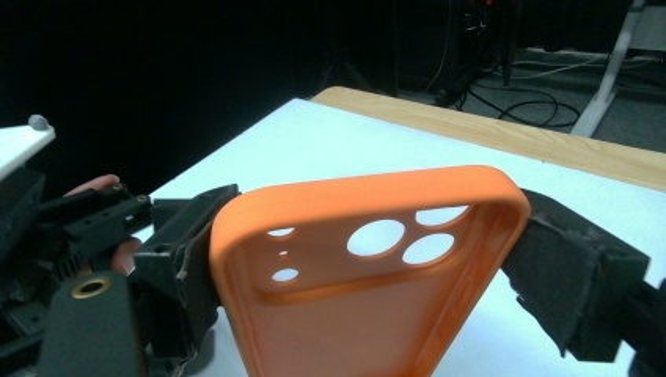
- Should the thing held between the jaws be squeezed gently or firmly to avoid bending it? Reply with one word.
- Gently
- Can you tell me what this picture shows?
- A gripper with black jaws holds an orange phone case with camera cutouts above a white tabletop.
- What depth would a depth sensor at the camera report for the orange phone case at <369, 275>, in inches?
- Looks like 3.6 inches.
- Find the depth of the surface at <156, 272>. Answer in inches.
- Roughly 2.5 inches from the viewpoint.
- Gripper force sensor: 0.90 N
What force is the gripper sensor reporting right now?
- The gripper force sensor reads 0.90 N.
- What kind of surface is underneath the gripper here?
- It is a flat white surface with a light wooden edge along the far side.
